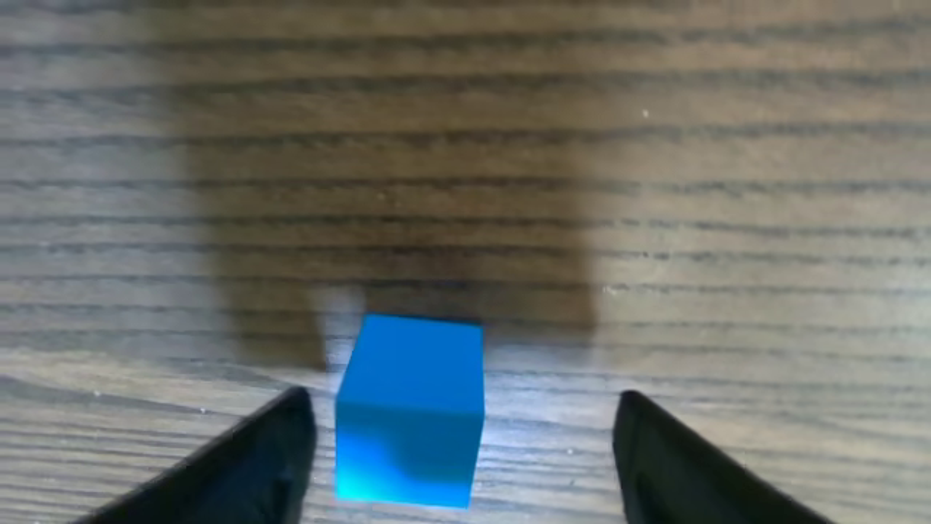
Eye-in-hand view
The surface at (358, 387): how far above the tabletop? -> 1.0 in
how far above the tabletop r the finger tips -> 0.6 in
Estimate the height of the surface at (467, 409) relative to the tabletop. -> 1.2 in
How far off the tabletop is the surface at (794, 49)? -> 0.0 in
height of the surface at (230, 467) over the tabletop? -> 1.8 in
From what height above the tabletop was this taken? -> 3.7 in
